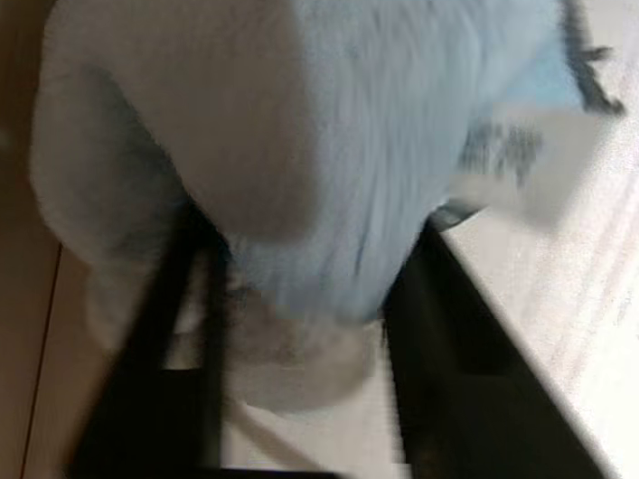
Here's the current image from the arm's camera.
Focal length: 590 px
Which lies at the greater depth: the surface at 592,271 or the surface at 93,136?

surface at 592,271

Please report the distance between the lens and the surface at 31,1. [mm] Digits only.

140

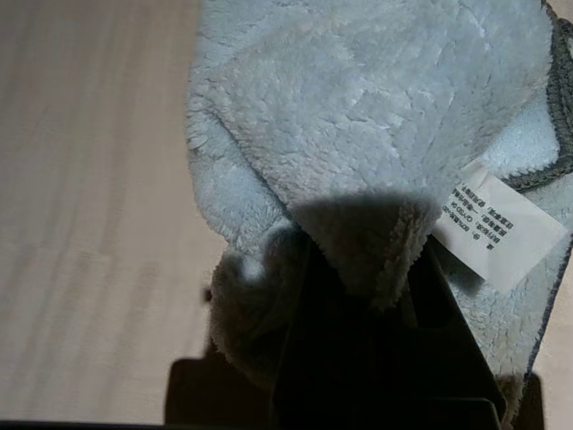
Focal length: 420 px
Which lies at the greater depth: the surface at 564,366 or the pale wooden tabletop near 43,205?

pale wooden tabletop near 43,205

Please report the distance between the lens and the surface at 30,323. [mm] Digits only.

140

